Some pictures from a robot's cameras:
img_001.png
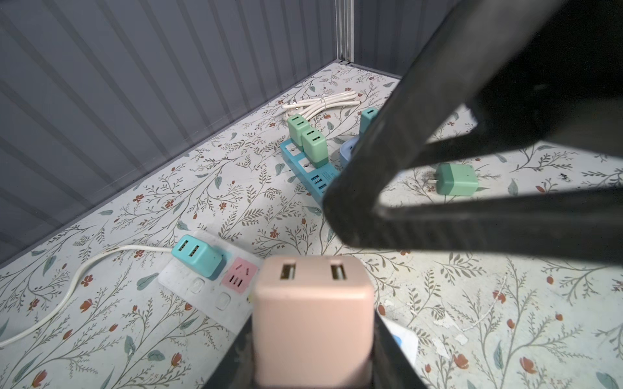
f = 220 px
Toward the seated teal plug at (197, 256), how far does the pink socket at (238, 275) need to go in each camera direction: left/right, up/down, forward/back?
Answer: 0.033 m left, then 0.030 m up, then 0.031 m back
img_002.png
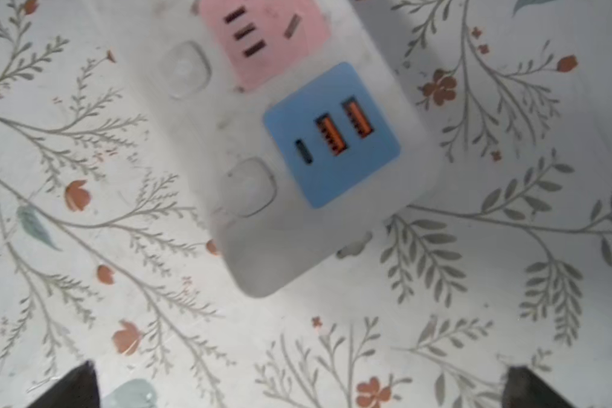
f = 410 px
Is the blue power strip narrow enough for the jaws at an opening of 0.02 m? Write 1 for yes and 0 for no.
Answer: 0
